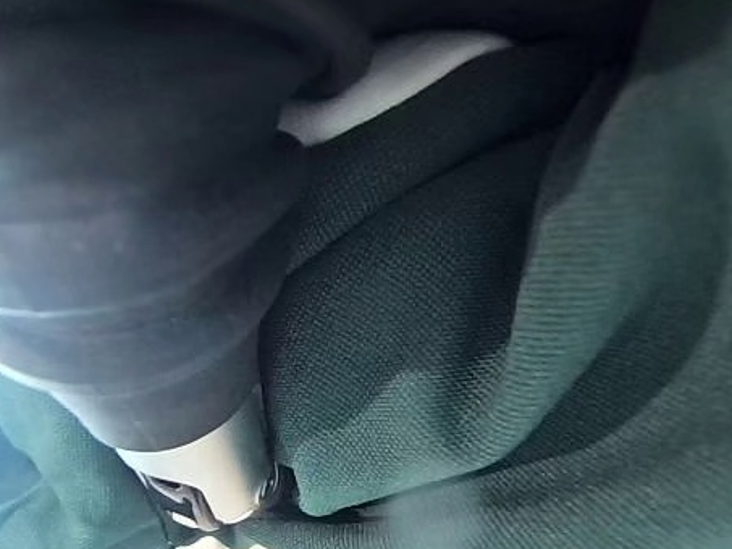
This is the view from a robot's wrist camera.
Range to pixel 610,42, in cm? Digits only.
7.1
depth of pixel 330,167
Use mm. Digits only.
65
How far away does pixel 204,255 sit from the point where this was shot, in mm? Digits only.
53
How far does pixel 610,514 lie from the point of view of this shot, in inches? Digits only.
2.6
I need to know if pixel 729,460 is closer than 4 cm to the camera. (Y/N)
N
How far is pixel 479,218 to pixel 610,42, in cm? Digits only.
3.1
